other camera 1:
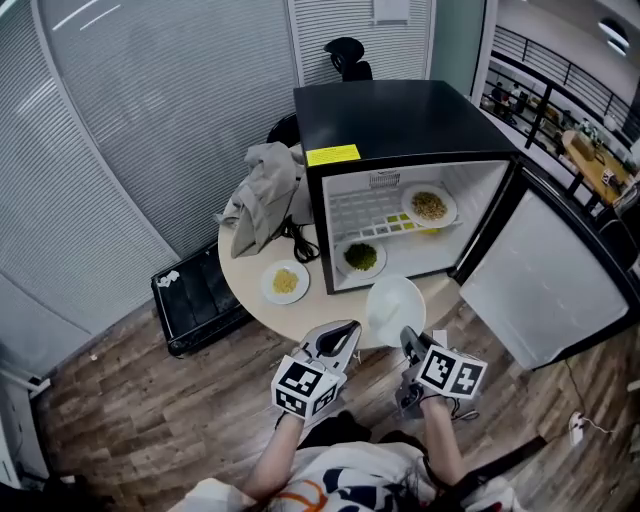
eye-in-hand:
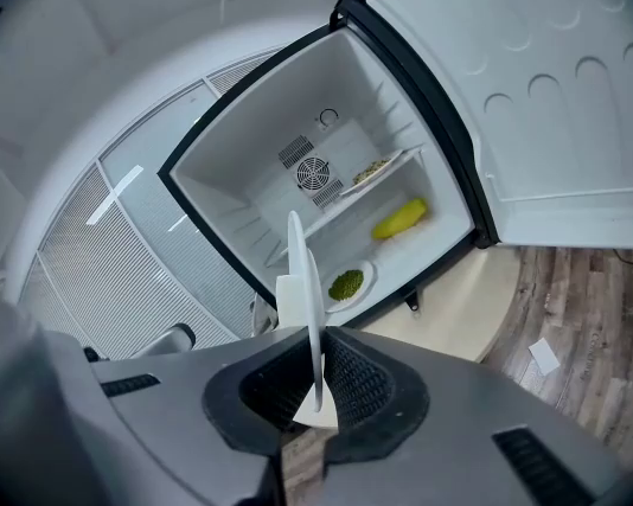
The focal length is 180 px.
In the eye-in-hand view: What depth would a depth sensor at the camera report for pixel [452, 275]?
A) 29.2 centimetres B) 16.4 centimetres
A) 29.2 centimetres
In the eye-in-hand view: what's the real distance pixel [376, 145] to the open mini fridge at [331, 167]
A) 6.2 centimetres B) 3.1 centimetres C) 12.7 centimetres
C) 12.7 centimetres
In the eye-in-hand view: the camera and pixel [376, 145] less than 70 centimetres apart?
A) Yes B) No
A) Yes
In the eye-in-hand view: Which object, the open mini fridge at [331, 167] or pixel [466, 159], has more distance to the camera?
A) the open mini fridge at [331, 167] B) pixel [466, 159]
A) the open mini fridge at [331, 167]
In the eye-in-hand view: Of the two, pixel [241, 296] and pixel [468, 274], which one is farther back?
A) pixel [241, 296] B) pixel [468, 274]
A) pixel [241, 296]
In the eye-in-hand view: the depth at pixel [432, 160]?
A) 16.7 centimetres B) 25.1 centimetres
B) 25.1 centimetres
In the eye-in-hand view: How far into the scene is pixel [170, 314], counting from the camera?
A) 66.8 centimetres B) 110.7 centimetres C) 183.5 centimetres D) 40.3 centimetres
B) 110.7 centimetres
